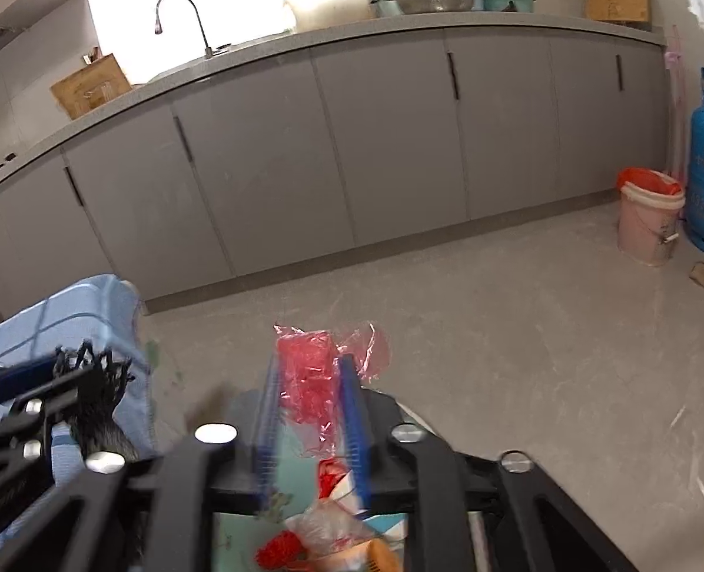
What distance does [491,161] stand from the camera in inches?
43.24

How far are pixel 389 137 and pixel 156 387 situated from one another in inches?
35.37

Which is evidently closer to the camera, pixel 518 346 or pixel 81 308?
pixel 81 308

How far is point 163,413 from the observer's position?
0.46m

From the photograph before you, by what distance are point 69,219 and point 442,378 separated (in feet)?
4.11

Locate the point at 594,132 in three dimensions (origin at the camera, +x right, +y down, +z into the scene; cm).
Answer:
(95.6, -56.8, 108.0)

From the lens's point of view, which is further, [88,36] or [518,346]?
[88,36]

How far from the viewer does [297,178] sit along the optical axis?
1.04 m

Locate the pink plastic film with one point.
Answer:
(311, 378)

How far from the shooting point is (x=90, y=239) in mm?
1007

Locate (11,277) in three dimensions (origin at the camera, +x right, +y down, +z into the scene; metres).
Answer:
(-1.383, -0.024, 1.000)

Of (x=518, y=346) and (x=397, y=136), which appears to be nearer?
(x=518, y=346)

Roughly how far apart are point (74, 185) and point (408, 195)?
110.4 centimetres

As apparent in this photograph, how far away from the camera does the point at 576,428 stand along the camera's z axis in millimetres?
598

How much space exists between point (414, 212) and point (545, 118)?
599 millimetres

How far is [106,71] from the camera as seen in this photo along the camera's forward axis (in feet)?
3.42

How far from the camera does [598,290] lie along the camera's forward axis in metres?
0.90

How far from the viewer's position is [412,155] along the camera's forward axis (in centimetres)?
105.2
